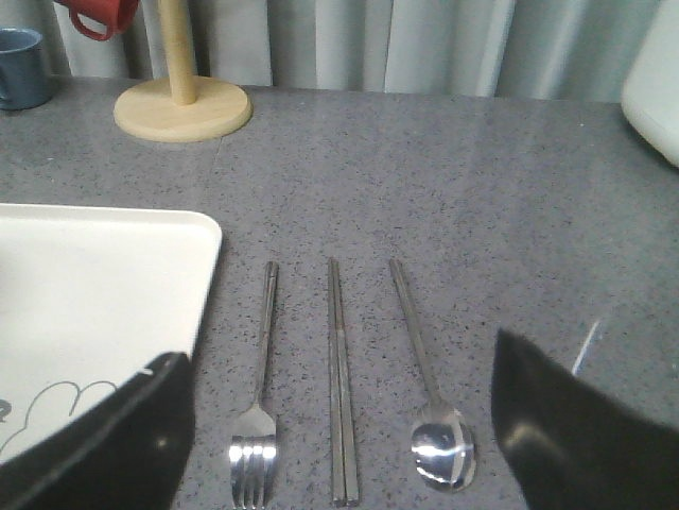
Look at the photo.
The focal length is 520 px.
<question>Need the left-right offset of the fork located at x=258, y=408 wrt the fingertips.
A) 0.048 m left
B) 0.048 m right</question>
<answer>A) 0.048 m left</answer>
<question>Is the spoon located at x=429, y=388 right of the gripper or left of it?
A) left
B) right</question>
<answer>B) right</answer>
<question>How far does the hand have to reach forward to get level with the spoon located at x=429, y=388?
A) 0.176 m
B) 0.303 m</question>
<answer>A) 0.176 m</answer>
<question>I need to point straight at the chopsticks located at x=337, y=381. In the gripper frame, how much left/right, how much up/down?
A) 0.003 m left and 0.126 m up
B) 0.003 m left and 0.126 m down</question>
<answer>B) 0.003 m left and 0.126 m down</answer>
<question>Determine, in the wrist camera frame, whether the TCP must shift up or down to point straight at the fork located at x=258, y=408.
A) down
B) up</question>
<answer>A) down</answer>
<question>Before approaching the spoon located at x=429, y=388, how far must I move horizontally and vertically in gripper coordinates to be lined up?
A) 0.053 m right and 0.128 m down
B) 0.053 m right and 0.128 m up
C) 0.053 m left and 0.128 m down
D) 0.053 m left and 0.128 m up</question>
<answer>A) 0.053 m right and 0.128 m down</answer>
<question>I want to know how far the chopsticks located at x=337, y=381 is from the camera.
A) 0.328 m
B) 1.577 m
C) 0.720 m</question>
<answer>A) 0.328 m</answer>
